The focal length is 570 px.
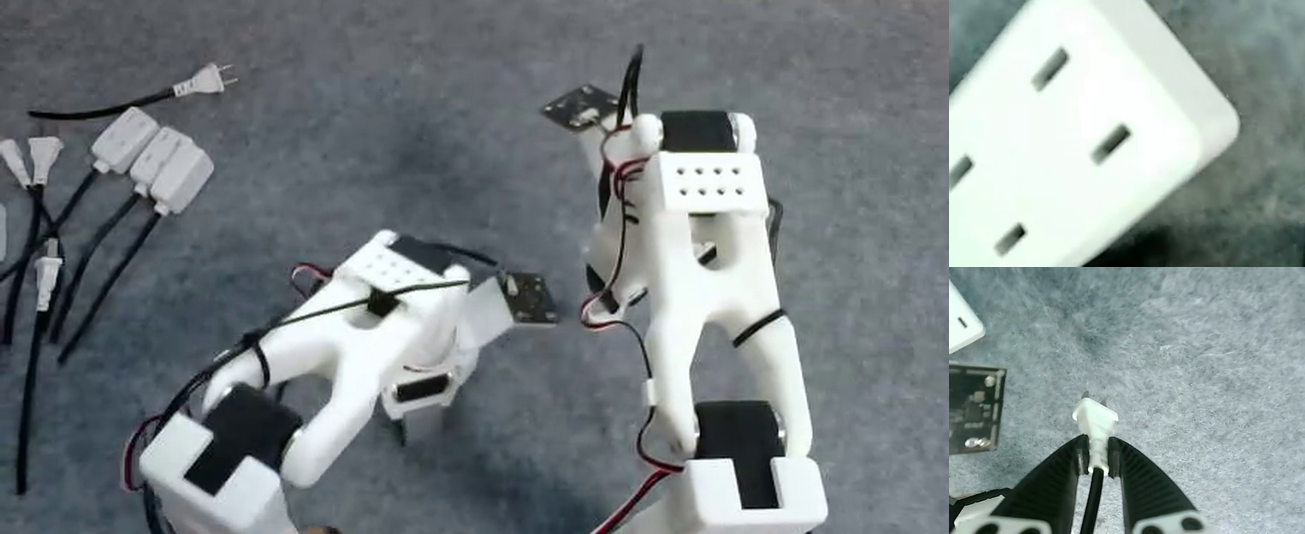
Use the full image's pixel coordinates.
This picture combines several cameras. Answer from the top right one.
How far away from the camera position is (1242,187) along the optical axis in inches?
4.79

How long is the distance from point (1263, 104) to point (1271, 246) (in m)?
0.035

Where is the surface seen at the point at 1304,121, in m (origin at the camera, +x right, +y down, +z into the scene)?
(0.037, -0.002, 0.115)

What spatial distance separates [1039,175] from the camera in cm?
9.4

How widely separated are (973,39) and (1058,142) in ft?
0.101

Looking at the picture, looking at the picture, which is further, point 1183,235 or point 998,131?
point 1183,235

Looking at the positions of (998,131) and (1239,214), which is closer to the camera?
(998,131)

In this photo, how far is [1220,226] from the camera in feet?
0.410

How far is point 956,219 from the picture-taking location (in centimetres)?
10.3

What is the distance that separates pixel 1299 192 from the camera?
123mm

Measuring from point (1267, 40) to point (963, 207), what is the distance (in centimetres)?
6.3

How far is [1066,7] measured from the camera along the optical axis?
8.5 cm

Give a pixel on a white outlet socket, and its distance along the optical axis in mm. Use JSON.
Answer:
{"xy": [1055, 145], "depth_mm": 92}

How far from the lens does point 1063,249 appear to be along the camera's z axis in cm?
9.6

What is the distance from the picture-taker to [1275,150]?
0.387ft

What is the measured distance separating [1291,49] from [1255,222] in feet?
0.132

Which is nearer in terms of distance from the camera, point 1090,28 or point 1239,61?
point 1090,28

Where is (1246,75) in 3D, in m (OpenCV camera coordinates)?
(0.024, -0.011, 0.110)
